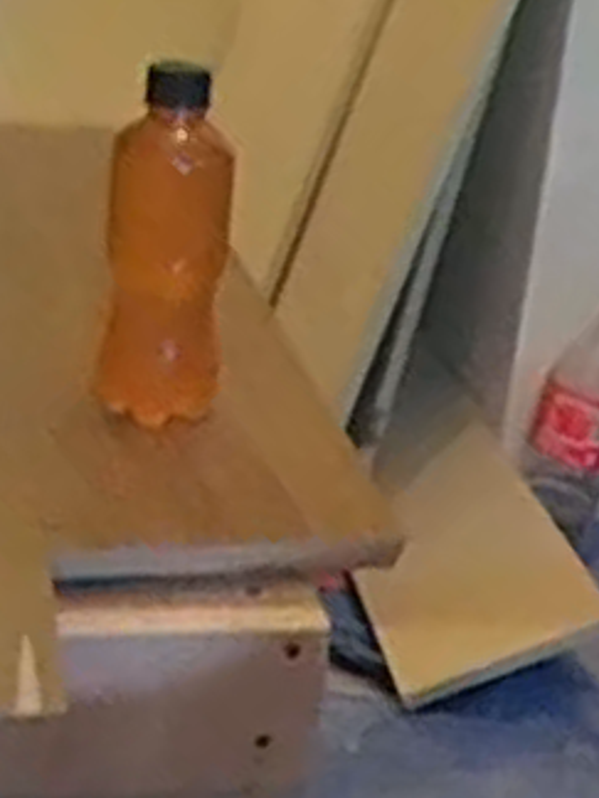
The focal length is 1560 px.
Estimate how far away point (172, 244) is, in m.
0.71
